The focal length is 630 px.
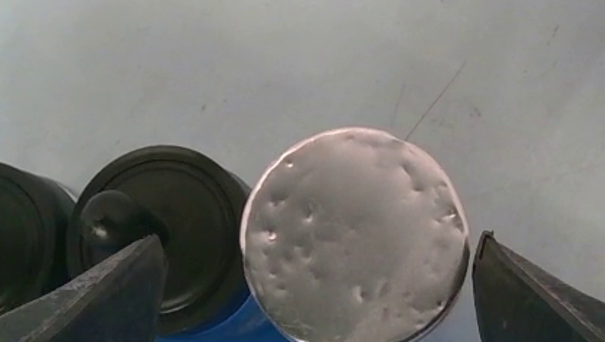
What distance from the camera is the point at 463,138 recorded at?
1.003 feet

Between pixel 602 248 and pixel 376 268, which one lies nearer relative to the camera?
pixel 376 268

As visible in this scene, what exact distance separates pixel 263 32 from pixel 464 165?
126 mm

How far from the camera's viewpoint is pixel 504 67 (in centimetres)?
31.1

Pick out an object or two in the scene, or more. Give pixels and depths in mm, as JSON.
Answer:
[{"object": "pale jar", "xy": [357, 242], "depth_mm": 152}]

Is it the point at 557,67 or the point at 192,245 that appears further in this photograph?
the point at 557,67

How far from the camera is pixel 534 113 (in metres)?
0.304

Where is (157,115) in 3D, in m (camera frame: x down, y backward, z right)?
(-0.029, -0.332, -0.076)

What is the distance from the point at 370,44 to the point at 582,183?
4.92 inches

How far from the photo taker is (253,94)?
12.85 inches

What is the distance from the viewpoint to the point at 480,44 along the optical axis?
1.035ft

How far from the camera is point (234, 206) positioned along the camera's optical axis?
0.201 m

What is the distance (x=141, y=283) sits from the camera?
5.11 inches

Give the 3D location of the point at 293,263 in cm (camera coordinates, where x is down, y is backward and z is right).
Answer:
(2.3, -15.4, -0.2)

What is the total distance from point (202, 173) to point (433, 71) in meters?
0.157

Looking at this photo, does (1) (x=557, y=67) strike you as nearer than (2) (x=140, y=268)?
No

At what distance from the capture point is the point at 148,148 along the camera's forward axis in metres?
0.210

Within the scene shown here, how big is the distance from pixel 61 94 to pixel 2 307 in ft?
0.545
